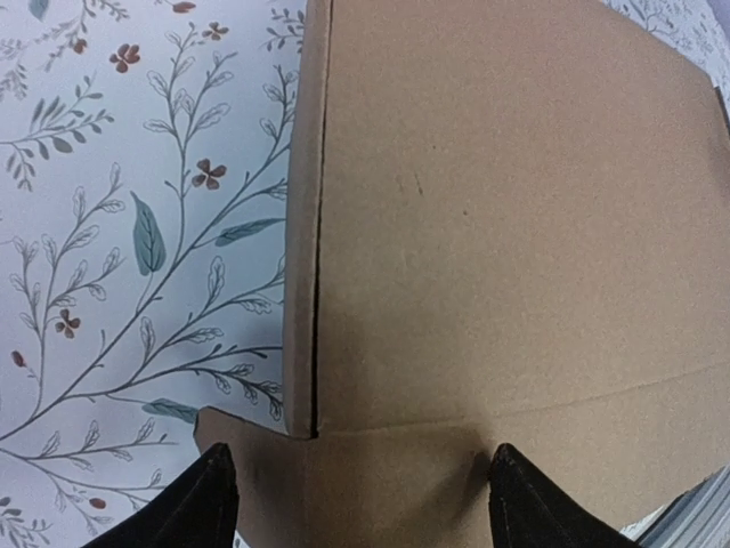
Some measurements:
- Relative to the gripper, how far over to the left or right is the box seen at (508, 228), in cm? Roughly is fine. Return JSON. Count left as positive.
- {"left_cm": -4}
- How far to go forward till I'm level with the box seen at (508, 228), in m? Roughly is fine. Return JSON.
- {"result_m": 0.04}
